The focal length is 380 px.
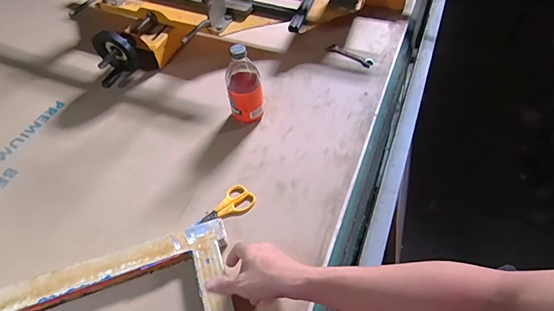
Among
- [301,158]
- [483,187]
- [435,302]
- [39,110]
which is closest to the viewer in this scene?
[435,302]

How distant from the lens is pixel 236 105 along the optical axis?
730mm

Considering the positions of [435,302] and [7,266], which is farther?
[7,266]

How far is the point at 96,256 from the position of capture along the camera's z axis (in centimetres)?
61.2

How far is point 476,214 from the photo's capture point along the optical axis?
181.0cm

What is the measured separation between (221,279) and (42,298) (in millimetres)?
258

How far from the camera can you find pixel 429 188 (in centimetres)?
185.7

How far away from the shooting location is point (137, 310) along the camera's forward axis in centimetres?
58.1

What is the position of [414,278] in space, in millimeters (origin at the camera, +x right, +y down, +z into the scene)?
(156, 138, 426)

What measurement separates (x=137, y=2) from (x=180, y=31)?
15.4cm

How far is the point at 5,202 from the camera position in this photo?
705 millimetres

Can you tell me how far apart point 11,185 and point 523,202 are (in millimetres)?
1935

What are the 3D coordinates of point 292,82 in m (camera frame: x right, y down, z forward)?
(0.037, -0.162, 0.825)

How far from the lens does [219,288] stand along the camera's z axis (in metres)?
0.530

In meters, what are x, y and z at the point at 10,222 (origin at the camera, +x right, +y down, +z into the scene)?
(-0.449, 0.111, 0.682)

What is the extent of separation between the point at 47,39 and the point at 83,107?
0.282 m

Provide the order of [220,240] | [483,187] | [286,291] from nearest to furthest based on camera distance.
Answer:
1. [286,291]
2. [220,240]
3. [483,187]

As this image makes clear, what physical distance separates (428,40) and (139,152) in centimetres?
73.8

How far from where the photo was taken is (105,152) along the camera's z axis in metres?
0.740

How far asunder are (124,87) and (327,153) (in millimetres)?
483

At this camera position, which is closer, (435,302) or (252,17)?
(435,302)

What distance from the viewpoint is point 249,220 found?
0.650 metres

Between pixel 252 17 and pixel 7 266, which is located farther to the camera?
pixel 252 17
